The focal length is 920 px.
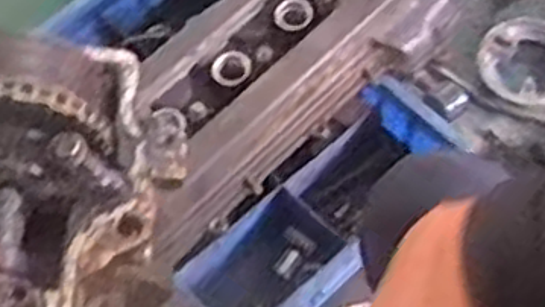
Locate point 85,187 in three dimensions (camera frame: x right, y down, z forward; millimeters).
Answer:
(-89, 16, 448)

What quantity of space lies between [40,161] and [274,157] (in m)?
0.472

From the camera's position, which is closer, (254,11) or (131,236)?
(131,236)

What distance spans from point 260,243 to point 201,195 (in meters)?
0.088

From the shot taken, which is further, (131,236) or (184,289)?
(184,289)

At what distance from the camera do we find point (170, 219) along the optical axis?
86.0cm

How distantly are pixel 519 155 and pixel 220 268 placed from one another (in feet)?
1.150

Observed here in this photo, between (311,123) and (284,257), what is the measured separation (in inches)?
5.55

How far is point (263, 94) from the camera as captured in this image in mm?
899

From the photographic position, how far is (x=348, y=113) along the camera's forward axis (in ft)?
3.350

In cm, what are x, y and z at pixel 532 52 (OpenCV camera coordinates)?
(29.3, -11.4, 102.7)

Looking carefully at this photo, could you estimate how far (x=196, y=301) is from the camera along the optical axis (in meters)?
0.857

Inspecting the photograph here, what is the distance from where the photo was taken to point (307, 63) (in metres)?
0.903

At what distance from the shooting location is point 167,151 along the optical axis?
47.3cm

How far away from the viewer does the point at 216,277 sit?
0.878m

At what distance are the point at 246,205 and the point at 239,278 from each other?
71 mm

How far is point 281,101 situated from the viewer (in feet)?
2.936

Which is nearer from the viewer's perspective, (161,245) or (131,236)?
(131,236)

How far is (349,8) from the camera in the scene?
0.913m

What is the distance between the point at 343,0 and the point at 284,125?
139 millimetres

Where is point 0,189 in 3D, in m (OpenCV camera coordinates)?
(-0.127, 0.017, 0.441)
